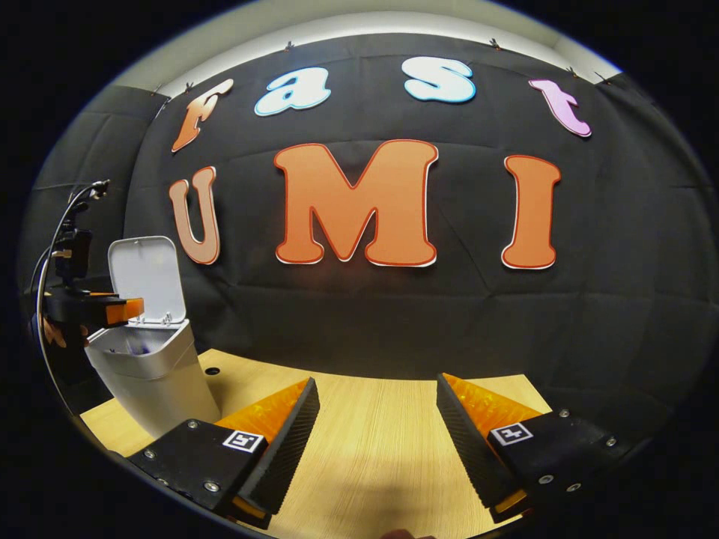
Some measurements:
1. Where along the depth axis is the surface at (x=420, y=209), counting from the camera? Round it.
Somewhere near 47 cm.
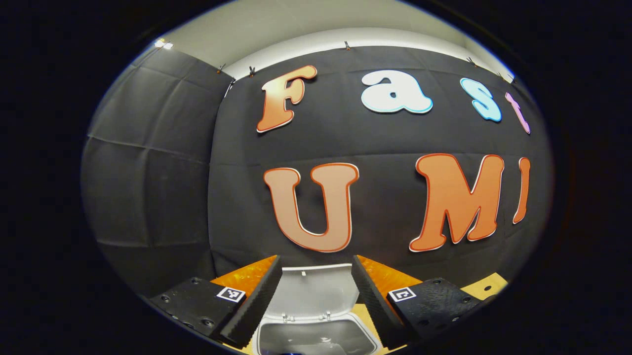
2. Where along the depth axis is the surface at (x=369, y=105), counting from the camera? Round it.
Somewhere near 47 cm.
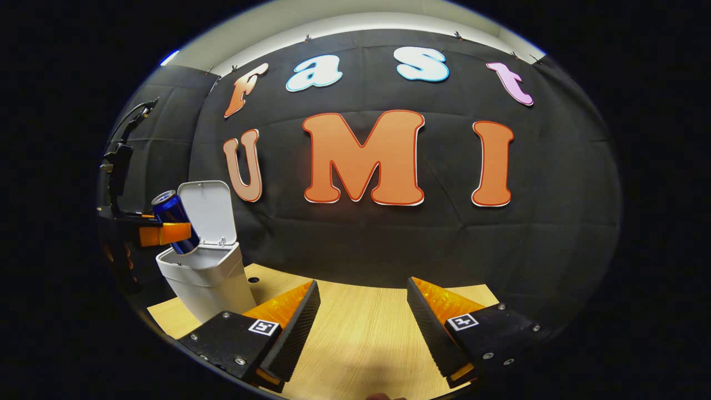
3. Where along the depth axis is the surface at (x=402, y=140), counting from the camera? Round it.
Somewhere near 45 cm.
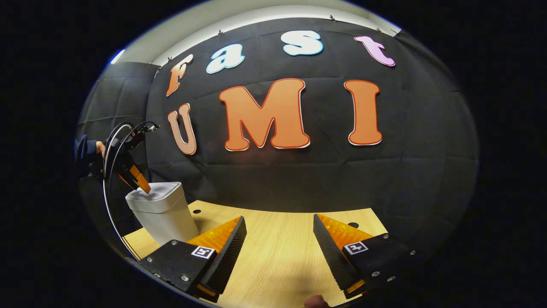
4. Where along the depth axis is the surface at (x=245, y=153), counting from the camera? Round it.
Somewhere near 59 cm.
